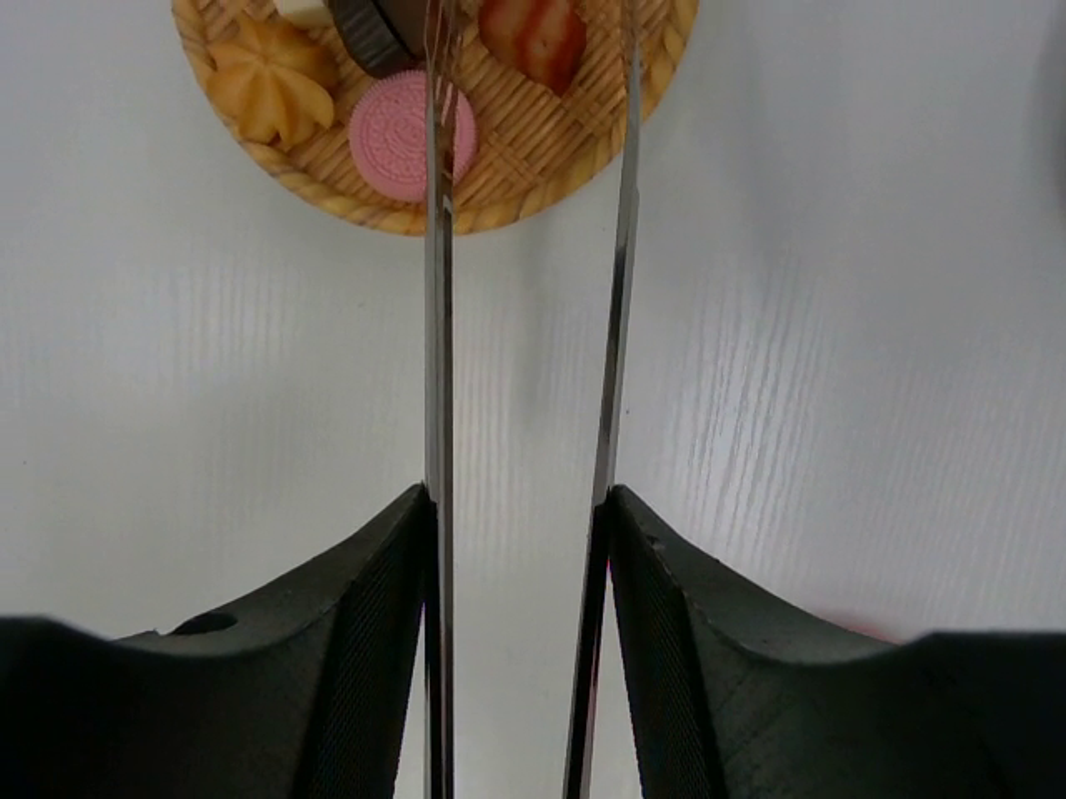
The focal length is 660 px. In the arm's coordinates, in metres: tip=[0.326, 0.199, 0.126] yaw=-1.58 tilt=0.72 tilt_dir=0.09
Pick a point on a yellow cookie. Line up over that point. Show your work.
Yellow cookie: at (275, 75)
Going straight down, the gripper lands at: (542, 413)
Offset right in the image ≈ -0.087 m
Offset up in the image ≈ 0.115 m
Image right, in the arm's axes = (cos(yaw), sin(yaw)) = (cos(-1.58), sin(-1.58)) = (-0.009, -1.000)
Image up, in the arm's axes = (-sin(yaw), cos(yaw)) = (1.000, -0.009)
Move = offset right × image right + offset up × image up = -0.087 × (-0.009, -1.000) + 0.115 × (1.000, -0.009) = (0.116, 0.086) m
New position = tip + move = (0.326, 0.199) + (0.116, 0.086) = (0.442, 0.285) m
Distance to move = √(0.116² + 0.086²) = 0.144 m
Lined up before the move (within 0.02 m)? 0.144 ≥ 0.02, so no
